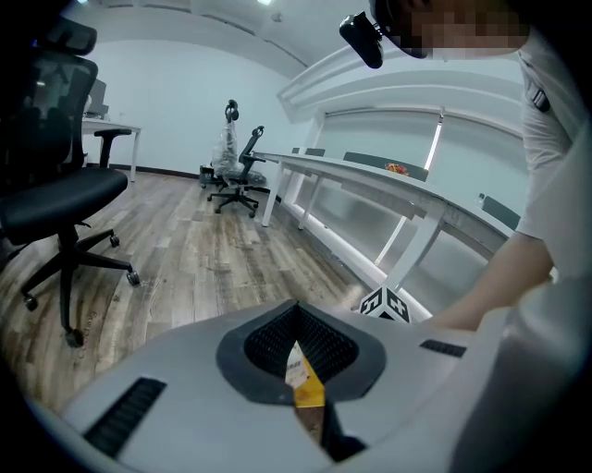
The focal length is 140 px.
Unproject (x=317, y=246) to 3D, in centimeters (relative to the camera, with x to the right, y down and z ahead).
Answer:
(23.2, 13.3, 148.0)

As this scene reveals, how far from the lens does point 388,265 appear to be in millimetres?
1191

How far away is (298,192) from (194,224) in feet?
6.06

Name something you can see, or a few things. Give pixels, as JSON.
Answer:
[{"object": "small yellow-and-white wrapper", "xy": [304, 384]}]

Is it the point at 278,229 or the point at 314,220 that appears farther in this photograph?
the point at 314,220

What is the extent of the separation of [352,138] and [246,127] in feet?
6.26

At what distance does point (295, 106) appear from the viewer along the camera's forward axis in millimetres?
2302

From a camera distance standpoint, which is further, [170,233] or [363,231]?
[363,231]

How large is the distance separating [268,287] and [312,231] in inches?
45.37

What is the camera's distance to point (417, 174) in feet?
2.41

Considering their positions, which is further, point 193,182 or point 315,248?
point 193,182

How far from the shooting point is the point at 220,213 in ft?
4.45

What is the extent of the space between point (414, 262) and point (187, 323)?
864 millimetres

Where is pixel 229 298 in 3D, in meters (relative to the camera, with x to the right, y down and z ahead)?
(-0.317, 0.313, 0.598)

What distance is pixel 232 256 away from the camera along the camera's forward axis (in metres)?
0.87

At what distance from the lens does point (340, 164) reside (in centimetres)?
61.1

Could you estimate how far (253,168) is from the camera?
8.426ft

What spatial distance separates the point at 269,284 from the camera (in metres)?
0.78
